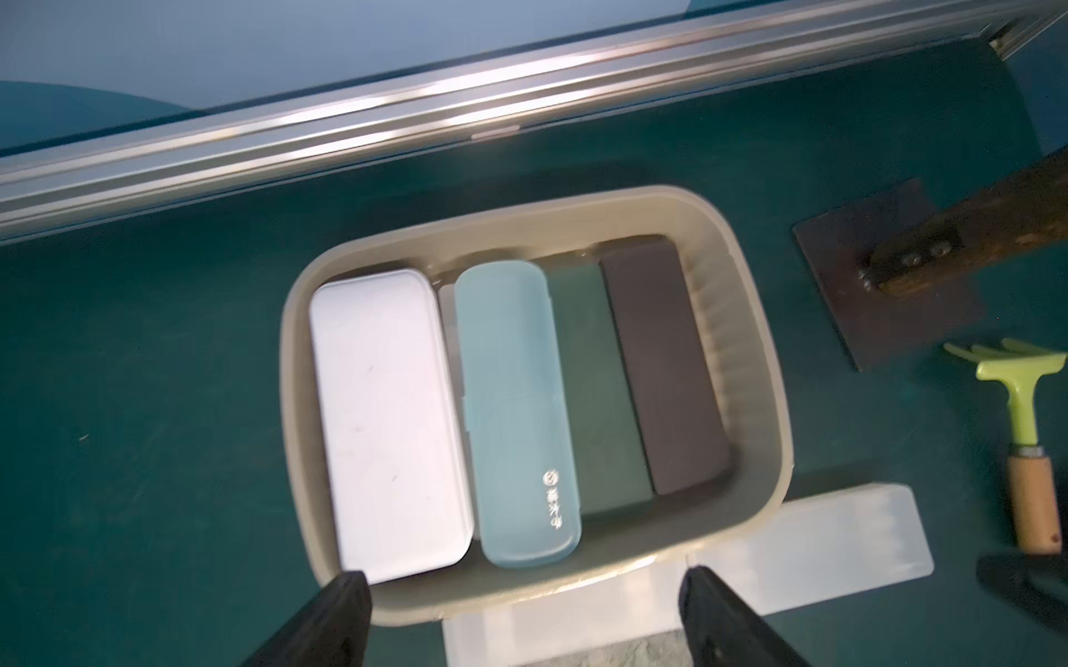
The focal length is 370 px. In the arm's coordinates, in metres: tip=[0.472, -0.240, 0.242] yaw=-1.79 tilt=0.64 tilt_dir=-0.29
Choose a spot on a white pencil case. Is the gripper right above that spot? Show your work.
White pencil case: at (386, 421)
Going straight down, the gripper lands at: (517, 463)
Offset right in the image ≈ -0.092 m
Offset up in the image ≈ 0.030 m
Image right, in the arm's axes = (cos(yaw), sin(yaw)) = (cos(-1.79), sin(-1.79)) = (-0.217, -0.976)
Image up, in the arm's axes = (-sin(yaw), cos(yaw)) = (0.976, -0.217)
Move = offset right × image right + offset up × image up = -0.092 × (-0.217, -0.976) + 0.030 × (0.976, -0.217) = (0.049, 0.083) m
Target = tip + move = (0.472, -0.240) + (0.049, 0.083) = (0.521, -0.157) m
Length of the move = √(0.049² + 0.083²) = 0.096 m
Lined up (within 0.02 m)? 0.096 ≥ 0.02, so no
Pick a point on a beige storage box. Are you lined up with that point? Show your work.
Beige storage box: at (768, 369)
Going straight down, the gripper lands at: (517, 463)
Offset right in the image ≈ 0.184 m
Offset up in the image ≈ 0.061 m
Image right, in the arm's axes = (cos(yaw), sin(yaw)) = (cos(-1.79), sin(-1.79)) = (-0.217, -0.976)
Image up, in the arm's axes = (-sin(yaw), cos(yaw)) = (0.976, -0.217)
Move = offset right × image right + offset up × image up = 0.184 × (-0.217, -0.976) + 0.061 × (0.976, -0.217) = (0.020, -0.193) m
Target = tip + move = (0.472, -0.240) + (0.020, -0.193) = (0.492, -0.433) m
Length of the move = √(0.020² + (-0.193)²) = 0.194 m
Lined up (within 0.02 m)? 0.194 ≥ 0.02, so no
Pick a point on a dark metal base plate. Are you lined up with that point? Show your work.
Dark metal base plate: at (883, 271)
Going straight down, the gripper lands at: (517, 463)
Offset right in the image ≈ 0.331 m
Offset up in the image ≈ 0.150 m
Image right, in the arm's axes = (cos(yaw), sin(yaw)) = (cos(-1.79), sin(-1.79)) = (-0.217, -0.976)
Image up, in the arm's axes = (-sin(yaw), cos(yaw)) = (0.976, -0.217)
Move = offset right × image right + offset up × image up = 0.331 × (-0.217, -0.976) + 0.150 × (0.976, -0.217) = (0.075, -0.356) m
Target = tip + move = (0.472, -0.240) + (0.075, -0.356) = (0.547, -0.596) m
Length of the move = √(0.075² + (-0.356)²) = 0.364 m
Lined up (within 0.02 m)? 0.364 ≥ 0.02, so no
